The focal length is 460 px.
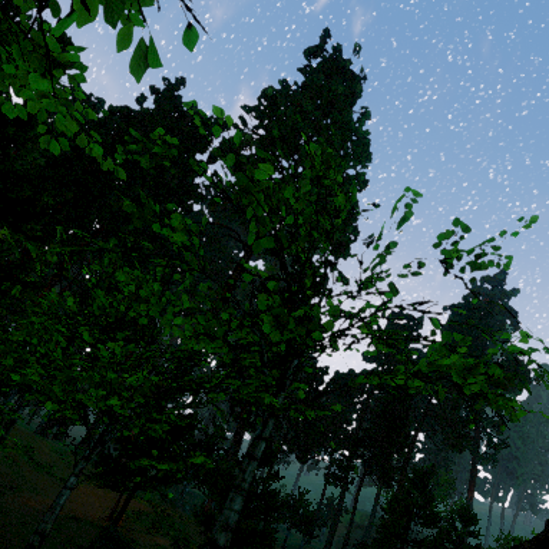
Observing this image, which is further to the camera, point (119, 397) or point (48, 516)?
point (48, 516)

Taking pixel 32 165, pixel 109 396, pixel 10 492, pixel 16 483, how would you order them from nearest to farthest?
1. pixel 109 396
2. pixel 32 165
3. pixel 10 492
4. pixel 16 483

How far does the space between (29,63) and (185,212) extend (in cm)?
4749

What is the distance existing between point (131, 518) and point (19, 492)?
7.89 m

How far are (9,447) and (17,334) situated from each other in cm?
207

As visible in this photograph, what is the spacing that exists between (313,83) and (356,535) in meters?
66.9

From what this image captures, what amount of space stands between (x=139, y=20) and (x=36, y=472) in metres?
32.1

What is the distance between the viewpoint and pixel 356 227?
50.5 m

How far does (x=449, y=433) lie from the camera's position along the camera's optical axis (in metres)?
62.4

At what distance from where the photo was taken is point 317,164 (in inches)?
422

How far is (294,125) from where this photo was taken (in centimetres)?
4774

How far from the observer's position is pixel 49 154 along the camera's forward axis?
35664 mm

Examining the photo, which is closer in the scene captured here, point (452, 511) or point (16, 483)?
point (16, 483)

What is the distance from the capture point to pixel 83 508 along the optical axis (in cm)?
2677

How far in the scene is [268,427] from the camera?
11665 mm

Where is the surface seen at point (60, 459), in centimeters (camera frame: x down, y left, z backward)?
(1328, 1515, -3278)

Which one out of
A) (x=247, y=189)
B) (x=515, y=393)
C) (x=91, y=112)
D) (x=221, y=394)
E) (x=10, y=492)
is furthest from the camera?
(x=515, y=393)

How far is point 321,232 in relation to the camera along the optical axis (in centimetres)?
1430

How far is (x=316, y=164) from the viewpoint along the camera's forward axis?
10.2m

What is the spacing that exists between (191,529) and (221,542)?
80.3ft

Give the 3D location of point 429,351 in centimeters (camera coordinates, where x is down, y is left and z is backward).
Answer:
(195, -393, -1112)

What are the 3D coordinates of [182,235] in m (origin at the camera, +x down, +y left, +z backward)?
(-0.87, 2.17, -11.78)

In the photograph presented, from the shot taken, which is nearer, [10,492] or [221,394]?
[221,394]
